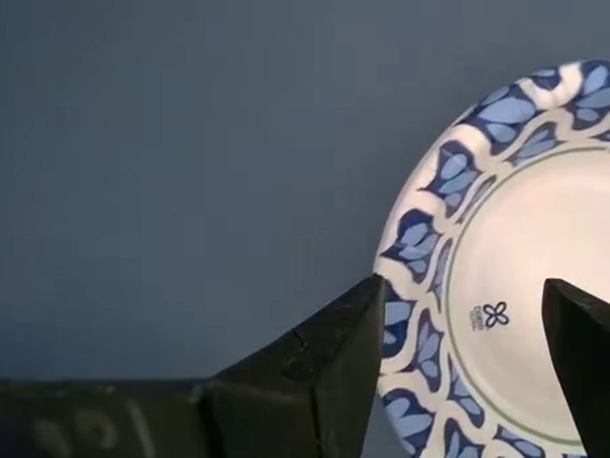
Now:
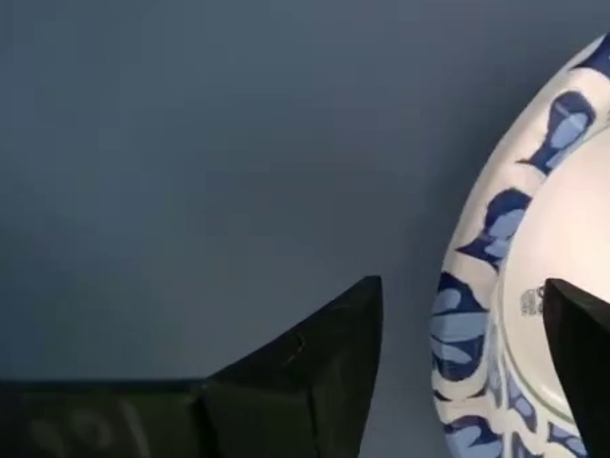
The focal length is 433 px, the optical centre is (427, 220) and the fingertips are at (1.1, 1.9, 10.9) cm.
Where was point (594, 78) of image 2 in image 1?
[468, 130]
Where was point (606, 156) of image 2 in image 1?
[525, 195]
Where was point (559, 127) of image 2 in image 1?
[446, 164]
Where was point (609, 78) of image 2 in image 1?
[479, 129]
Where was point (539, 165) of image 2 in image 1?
[434, 191]
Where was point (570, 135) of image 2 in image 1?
[455, 169]
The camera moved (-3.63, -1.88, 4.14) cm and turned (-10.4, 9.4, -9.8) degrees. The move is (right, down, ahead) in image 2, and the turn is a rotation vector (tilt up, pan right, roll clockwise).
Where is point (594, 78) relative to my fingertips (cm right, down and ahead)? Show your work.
In image 1: (468, 130)
Lens distortion: small
Corrected for the turn = (468, 130) rotated by (10.4, -9.4, 9.8) degrees = (420, 47)
Parallax in x = 420 - 594 = -174 px
Pixels from centre = 420 - 427 = -7 px
Depth = (focal length * move right - pixels from centre * move ahead) / parallax = (433 * (-3.63) - (-7) * 4.14) / (-174) = (-1571.79 - (-28.98)) / (-174) = -1542.81 / (-174) = 8.9 cm
Right of the camera = (x - centre x) * depth / focal length = (594 - 427) * 8.9 / 433 = 3.4 cm
Down from the camera = (y - centre y) * depth / focal length = (78 - 220) * 8.9 / 433 = -2.9 cm
From the fingertips = (right, down, depth) - fingertips = (3.4, -2.9, 8.9) - (1.1, 1.9, 10.9) = (2.3, -4.8, -2.0) cm
Between the fingers? no
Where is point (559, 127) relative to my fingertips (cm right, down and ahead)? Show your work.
In image 1: (446, 164)
Lens distortion: small
Corrected for the turn = (446, 164) rotated by (10.4, -9.4, 9.8) degrees = (391, 79)
Parallax in x = 391 - 559 = -168 px
Pixels from centre = 391 - 427 = -36 px
Depth = (focal length * move right - pixels from centre * move ahead) / parallax = (433 * (-3.63) - (-36) * 4.14) / (-168) = (-1571.79 - (-149.04)) / (-168) = -1422.75 / (-168) = 8.5 cm
Right of the camera = (x - centre x) * depth / focal length = (559 - 427) * 8.5 / 433 = 2.6 cm
Down from the camera = (y - centre y) * depth / focal length = (127 - 220) * 8.5 / 433 = -1.8 cm
From the fingertips = (right, down, depth) - fingertips = (2.6, -1.8, 8.5) - (1.1, 1.9, 10.9) = (1.5, -3.7, -2.4) cm
Between the fingers? no
